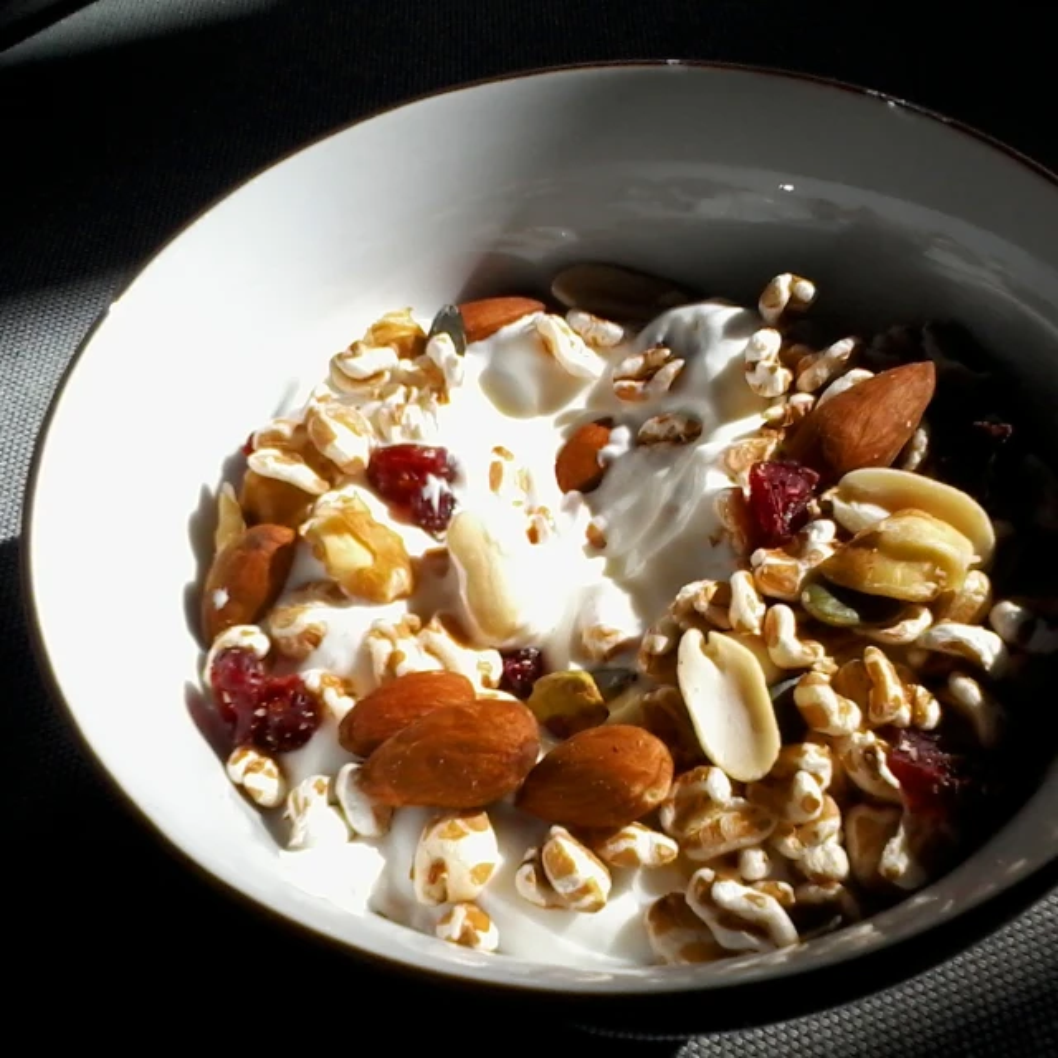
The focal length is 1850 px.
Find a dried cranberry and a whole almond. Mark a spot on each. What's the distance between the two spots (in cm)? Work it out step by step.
Dried cranberry: at (262, 703), depth ≈ 23.9 cm
Whole almond: at (455, 757), depth ≈ 22.4 cm
Difference in the image plane ≈ 2.6 cm
Depth difference = 23.9 - 22.4 = 1.5 cm
Distance = sqrt(difference in the image plane^2 + depth difference^2) = sqrt(2.6^2 + 1.5^2) = 3.0 cm
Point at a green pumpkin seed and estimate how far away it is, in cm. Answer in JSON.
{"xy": [848, 607], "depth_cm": 23.5}
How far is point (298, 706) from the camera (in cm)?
23.9
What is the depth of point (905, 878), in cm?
21.6
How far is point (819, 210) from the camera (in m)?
0.266
